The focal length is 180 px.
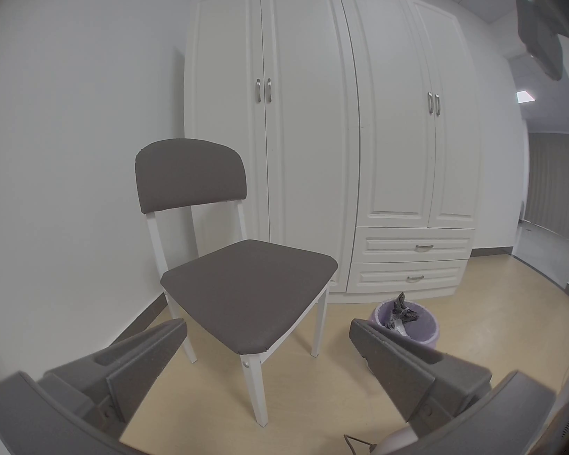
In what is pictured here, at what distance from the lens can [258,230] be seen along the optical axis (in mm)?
846

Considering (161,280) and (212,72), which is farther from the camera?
(212,72)

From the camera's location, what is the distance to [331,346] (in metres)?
0.666

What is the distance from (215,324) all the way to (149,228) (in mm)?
333

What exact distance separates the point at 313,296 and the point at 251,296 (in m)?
0.134

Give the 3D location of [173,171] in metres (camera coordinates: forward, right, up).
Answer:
(0.434, -0.304, 0.159)

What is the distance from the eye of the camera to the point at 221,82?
0.657 meters

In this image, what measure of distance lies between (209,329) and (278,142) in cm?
71.6

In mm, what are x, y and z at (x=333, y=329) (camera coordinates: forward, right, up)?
(767, 236, -476)

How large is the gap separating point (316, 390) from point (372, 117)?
3.532 ft

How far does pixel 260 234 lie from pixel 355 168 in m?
0.521

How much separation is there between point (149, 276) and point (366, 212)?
110.7cm

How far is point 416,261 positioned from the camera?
2.751ft

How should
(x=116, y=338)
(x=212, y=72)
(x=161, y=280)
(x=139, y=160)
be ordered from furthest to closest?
(x=212, y=72), (x=116, y=338), (x=161, y=280), (x=139, y=160)

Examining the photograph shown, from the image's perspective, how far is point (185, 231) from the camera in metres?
1.070

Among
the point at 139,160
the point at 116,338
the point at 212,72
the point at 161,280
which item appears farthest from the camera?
the point at 212,72

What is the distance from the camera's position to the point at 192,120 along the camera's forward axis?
2.337 ft

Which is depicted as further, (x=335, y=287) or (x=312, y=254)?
(x=335, y=287)

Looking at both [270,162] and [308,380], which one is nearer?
[308,380]

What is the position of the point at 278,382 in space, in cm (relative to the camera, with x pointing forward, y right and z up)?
(50.8, -1.1, -54.6)

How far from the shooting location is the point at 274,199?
799 mm

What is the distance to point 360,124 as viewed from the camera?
2.248 feet

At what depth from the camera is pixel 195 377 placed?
48.5 cm
